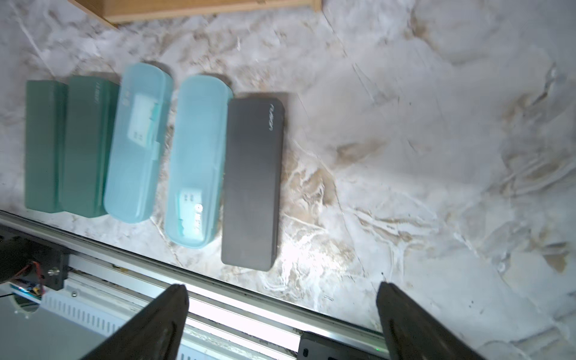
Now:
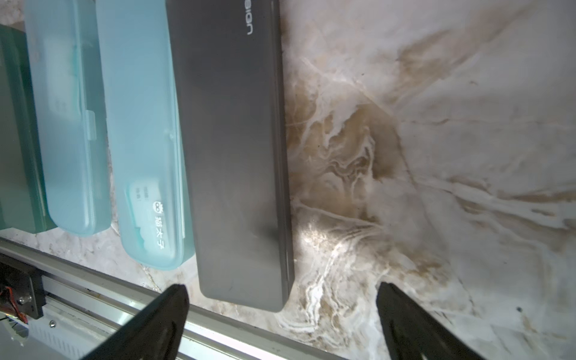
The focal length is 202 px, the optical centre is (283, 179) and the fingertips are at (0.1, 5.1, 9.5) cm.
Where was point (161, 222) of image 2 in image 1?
[200, 217]
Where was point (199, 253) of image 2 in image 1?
[224, 236]
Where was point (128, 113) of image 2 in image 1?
[188, 149]
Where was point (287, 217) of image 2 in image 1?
[277, 221]
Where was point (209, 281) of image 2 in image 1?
[227, 253]
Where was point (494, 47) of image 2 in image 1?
[375, 154]
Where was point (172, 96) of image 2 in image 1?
[220, 146]
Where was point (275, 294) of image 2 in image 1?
[266, 262]
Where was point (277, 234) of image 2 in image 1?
[271, 229]
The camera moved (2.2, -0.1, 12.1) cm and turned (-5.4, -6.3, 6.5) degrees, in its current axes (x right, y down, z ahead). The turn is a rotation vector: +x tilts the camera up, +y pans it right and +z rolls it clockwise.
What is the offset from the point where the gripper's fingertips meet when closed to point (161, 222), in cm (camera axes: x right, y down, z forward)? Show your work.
Same point in image 1: (200, 217)
Lens distortion: small
Corrected for the turn = (200, 217) rotated by (5.4, 6.3, -6.5) degrees = (229, 204)
Parallax in x = 229 - 161 = 68 px
Pixels from centre = 229 - 283 = -54 px
Depth = (focal length × move right - pixels from centre × move ahead) / parallax = (202 × 2.2 - (-54) × 12.1) / 68 = (444.4 - (-653.4)) / 68 = 1097.8 / 68 = 16.1 cm
Right of the camera ≈ -9.7 cm
Down from the camera ≈ 3.2 cm
Offset = (right, down, depth) - fingertips = (-9.7, 3.2, 16.1) - (0.1, 5.1, 9.5) = (-9.8, -1.9, 6.6) cm
Is that point where the fingertips would close? no
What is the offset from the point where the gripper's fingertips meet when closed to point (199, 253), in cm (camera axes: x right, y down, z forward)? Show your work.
Same point in image 1: (224, 236)
Lens distortion: small
Corrected for the turn = (224, 236) rotated by (5.4, 6.3, -6.5) degrees = (254, 220)
Parallax in x = 254 - 199 = 55 px
Pixels from centre = 254 - 283 = -29 px
Depth = (focal length × move right - pixels from centre × move ahead) / parallax = (202 × 2.2 - (-29) × 12.1) / 55 = (444.4 - (-350.9)) / 55 = 795.3 / 55 = 14.5 cm
Right of the camera ≈ -6.0 cm
Down from the camera ≈ 4.9 cm
Offset = (right, down, depth) - fingertips = (-6.0, 4.9, 14.5) - (0.1, 5.1, 9.5) = (-6.1, -0.2, 5.0) cm
Is that point where the fingertips would close? no
